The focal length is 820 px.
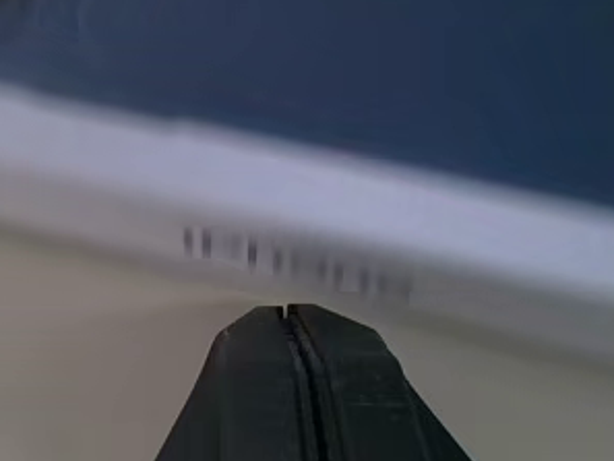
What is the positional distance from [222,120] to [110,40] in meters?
0.02

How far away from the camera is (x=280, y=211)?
0.283 ft

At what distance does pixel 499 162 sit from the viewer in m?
0.09

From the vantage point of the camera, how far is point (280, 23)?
0.09 metres

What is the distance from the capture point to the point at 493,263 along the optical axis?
0.283 ft

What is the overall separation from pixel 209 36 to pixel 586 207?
4.4 centimetres

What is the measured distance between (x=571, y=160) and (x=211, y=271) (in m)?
0.04

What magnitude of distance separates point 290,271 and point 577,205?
0.03 metres

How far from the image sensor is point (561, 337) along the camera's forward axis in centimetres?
9.4

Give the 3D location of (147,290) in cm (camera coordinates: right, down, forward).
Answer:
(-2.1, 0.8, 10.4)

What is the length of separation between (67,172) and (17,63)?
0.01 m

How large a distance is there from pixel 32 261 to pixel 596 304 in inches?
2.67

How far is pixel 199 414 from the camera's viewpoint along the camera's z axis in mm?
75

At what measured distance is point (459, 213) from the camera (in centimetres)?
8.7

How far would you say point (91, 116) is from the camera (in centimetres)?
8.7

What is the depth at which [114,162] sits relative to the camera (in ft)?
0.28

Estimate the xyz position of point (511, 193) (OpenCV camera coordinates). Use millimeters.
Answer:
(21, -4, 89)

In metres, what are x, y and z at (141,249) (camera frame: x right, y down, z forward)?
(-0.020, 0.002, 0.097)
